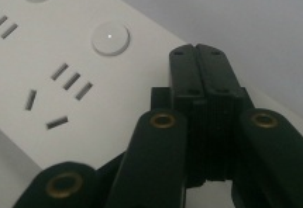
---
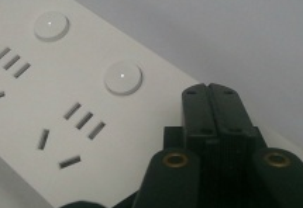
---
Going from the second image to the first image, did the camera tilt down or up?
down
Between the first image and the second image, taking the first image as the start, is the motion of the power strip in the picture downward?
yes
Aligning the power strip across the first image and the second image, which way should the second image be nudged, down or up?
up
